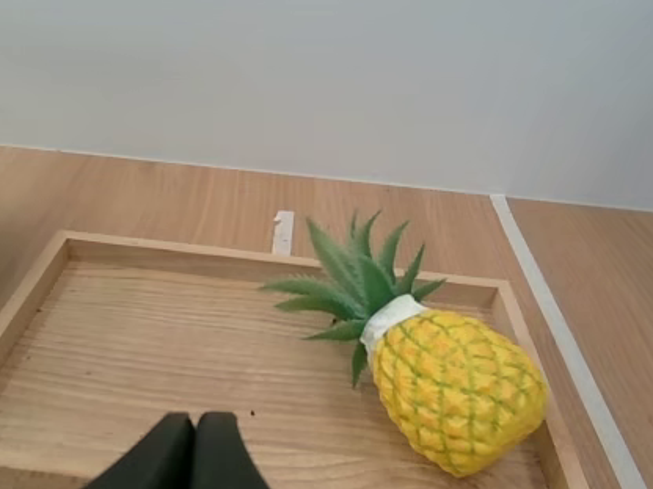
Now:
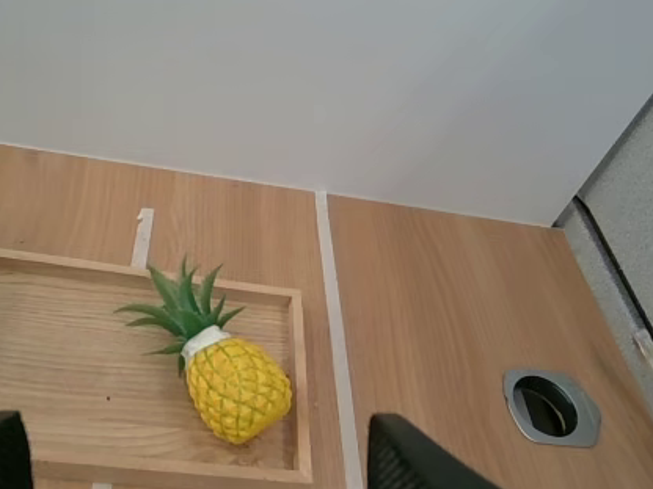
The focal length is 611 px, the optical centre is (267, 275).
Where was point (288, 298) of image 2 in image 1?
[492, 290]
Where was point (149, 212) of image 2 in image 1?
[288, 214]
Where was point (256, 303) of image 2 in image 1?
[445, 300]
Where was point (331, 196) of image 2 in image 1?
[512, 199]
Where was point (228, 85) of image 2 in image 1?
[380, 53]
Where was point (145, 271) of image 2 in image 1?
[292, 260]
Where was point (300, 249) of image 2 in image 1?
[487, 251]
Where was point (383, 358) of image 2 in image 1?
[646, 374]
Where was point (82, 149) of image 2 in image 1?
[205, 157]
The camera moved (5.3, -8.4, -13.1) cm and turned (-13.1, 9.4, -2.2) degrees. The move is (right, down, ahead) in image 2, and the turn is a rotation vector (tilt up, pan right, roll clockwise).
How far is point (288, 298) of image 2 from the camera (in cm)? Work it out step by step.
In image 1: (492, 290)
Lens distortion: small
With the camera's turn undone = (492, 290) rotated by (13.1, -9.4, 2.2) degrees = (388, 157)
Parallax in y = 157 - 298 = -141 px
Pixels from centre = 157 - 275 = -118 px
Depth = (focal length · move down - pixels from centre · move ahead) / parallax = (611 · (-8.4) - (-118) · (-13.1)) / (-141) = (-5132.4 - 1545.8) / (-141) = -6678.2 / (-141) = 47.4 cm
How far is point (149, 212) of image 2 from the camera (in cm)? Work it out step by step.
In image 1: (288, 214)
Lens distortion: small
With the camera's turn undone = (288, 214) rotated by (13.1, -9.4, 2.2) degrees = (191, 65)
Parallax in y = 65 - 212 = -147 px
Pixels from centre = 65 - 275 = -210 px
Depth = (focal length · move down - pixels from centre · move ahead) / parallax = (611 · (-8.4) - (-210) · (-13.1)) / (-147) = (-5132.4 - 2751) / (-147) = -7883.4 / (-147) = 53.6 cm
